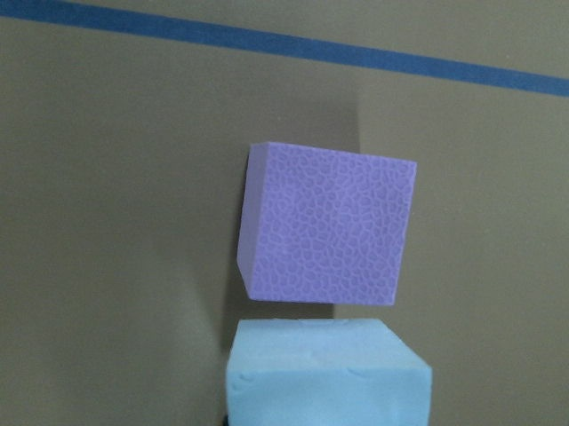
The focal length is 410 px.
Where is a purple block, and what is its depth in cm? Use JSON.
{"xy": [324, 216], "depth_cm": 15.7}
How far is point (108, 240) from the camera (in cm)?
20.1
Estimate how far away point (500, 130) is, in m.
0.235
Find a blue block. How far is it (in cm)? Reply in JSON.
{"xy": [299, 372], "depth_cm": 12.0}
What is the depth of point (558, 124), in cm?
24.2
